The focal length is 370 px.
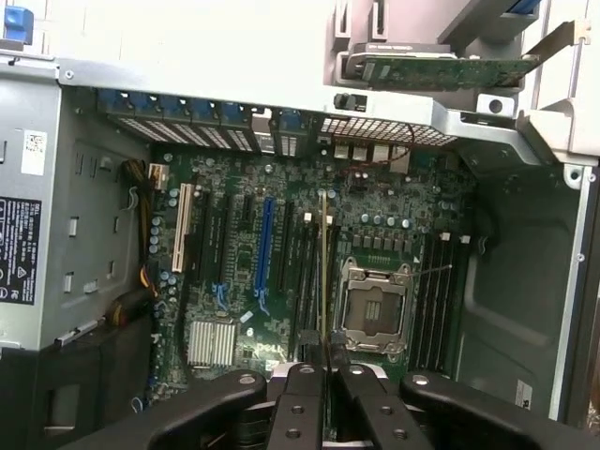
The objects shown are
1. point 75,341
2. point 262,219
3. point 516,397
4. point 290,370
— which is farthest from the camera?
point 262,219

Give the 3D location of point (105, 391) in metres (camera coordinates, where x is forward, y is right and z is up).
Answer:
(0.264, -0.140, -0.117)

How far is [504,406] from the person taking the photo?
87 millimetres

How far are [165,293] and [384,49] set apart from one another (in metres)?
0.305

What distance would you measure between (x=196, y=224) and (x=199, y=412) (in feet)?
0.975

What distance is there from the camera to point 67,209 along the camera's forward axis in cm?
23.9

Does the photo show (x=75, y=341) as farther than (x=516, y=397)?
No

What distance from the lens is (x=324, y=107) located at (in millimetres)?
219

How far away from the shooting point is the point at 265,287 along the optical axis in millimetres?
371

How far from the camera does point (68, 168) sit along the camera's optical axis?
0.236 metres

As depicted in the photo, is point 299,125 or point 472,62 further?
point 472,62

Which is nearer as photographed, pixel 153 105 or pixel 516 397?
pixel 153 105

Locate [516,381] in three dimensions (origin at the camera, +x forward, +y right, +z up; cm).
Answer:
(28.2, 16.8, -11.7)

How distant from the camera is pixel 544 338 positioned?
0.255 meters

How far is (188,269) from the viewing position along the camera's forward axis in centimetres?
36.6

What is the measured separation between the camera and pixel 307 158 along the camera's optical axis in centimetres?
37.0

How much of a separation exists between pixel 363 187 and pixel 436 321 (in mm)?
156

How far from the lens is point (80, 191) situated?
0.251 m

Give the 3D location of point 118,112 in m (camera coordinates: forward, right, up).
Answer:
(0.256, -0.126, 0.082)

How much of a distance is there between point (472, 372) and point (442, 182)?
7.35 inches

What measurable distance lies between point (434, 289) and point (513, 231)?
0.321ft

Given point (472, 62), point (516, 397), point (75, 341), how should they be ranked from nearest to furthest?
point (75, 341)
point (516, 397)
point (472, 62)

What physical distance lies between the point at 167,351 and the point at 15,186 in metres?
0.216
